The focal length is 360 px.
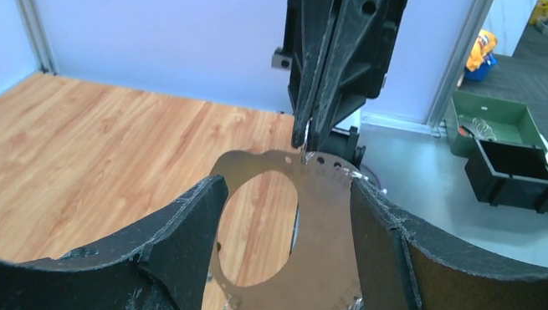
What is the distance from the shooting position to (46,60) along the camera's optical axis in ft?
3.14

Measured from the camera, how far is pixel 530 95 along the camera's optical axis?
9.436 feet

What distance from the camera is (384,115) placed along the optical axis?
89.9cm

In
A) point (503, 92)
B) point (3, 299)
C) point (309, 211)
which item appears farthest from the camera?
point (503, 92)

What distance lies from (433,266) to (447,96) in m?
0.87

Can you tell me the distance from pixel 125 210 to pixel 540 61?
4.22 meters

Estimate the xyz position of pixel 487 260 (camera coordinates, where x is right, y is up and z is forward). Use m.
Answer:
(0.042, -0.021, 0.070)

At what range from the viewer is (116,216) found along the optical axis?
0.60 meters

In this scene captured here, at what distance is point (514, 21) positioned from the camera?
3.39 meters

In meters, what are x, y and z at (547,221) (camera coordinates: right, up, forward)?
(0.518, -0.125, 0.665)

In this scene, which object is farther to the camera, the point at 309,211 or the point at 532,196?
the point at 532,196

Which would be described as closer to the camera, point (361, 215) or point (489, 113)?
point (361, 215)

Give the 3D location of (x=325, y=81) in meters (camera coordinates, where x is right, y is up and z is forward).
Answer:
(0.026, 0.037, 0.181)

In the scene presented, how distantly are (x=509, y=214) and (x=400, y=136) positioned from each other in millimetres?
276

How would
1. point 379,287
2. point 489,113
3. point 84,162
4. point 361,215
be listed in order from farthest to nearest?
point 489,113 > point 84,162 > point 361,215 > point 379,287

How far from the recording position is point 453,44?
76.8 centimetres

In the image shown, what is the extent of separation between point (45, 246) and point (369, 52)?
551 millimetres

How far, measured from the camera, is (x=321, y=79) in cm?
18.4

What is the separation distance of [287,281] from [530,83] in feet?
12.18

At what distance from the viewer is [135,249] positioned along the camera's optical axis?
0.08m

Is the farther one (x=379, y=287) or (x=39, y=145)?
(x=39, y=145)

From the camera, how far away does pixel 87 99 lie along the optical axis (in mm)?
848

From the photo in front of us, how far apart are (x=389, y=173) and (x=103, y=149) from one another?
574mm
